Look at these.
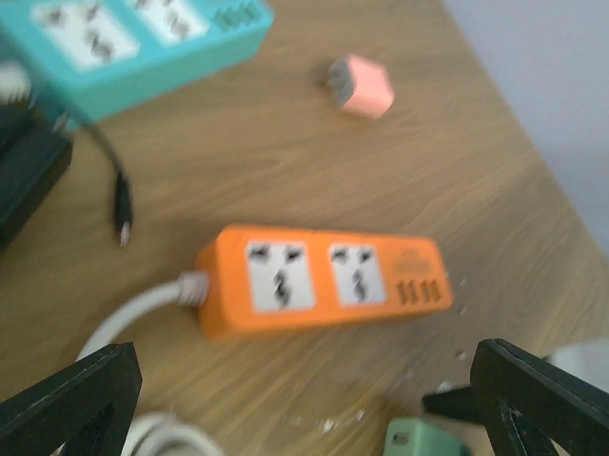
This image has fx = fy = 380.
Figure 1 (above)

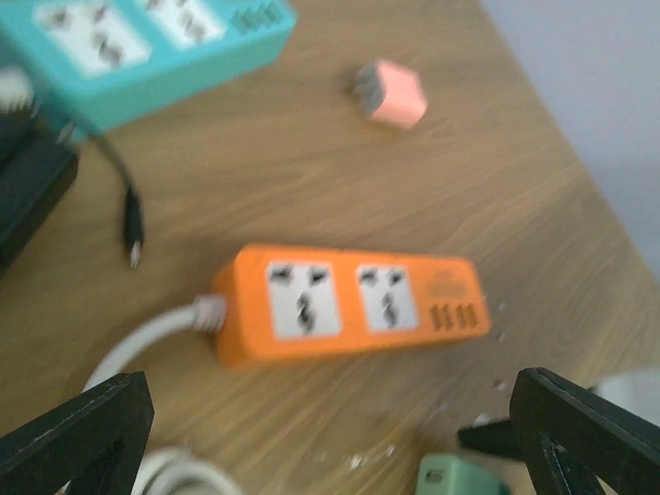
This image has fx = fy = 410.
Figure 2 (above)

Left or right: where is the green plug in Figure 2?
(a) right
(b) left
a
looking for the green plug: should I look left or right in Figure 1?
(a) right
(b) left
a
